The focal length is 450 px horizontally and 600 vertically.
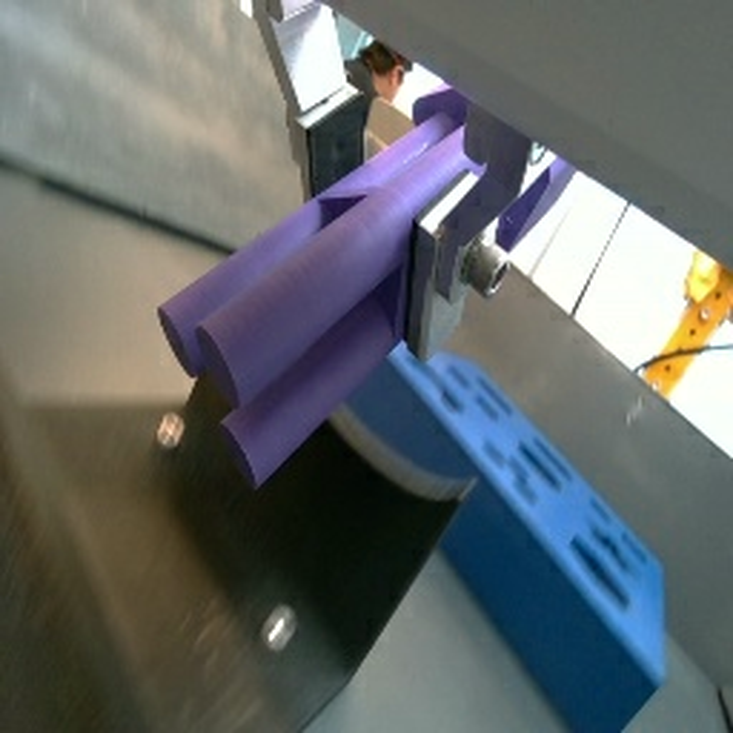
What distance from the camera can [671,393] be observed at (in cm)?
52.8

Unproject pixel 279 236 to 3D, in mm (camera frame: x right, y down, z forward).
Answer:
(-21, -26, 118)

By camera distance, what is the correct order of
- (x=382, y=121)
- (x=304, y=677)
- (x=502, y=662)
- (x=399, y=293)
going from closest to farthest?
(x=399, y=293) → (x=304, y=677) → (x=502, y=662) → (x=382, y=121)

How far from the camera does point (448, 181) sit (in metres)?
0.12

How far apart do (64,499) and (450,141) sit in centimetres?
14.2

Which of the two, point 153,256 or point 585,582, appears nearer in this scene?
point 585,582

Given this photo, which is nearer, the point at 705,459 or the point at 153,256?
the point at 153,256

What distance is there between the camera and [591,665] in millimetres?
230

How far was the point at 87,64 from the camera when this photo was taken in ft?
1.01

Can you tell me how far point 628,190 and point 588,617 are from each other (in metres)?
0.22

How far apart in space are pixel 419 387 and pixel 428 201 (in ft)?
0.63

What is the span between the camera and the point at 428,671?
20.0 cm

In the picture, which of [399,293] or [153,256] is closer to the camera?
[399,293]

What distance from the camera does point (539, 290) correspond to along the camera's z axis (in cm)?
56.2

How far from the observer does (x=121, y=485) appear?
0.16m

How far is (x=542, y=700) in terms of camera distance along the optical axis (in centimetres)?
24.0

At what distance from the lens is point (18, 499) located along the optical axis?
134 millimetres

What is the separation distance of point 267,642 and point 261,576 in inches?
0.87

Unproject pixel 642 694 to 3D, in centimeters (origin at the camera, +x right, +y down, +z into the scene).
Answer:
(14.0, 12.1, 21.8)

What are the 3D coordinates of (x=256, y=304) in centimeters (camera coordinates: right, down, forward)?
(-2.1, -1.0, 9.2)

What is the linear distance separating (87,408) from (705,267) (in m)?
0.63

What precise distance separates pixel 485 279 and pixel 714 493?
501 mm

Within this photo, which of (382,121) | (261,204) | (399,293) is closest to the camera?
(399,293)
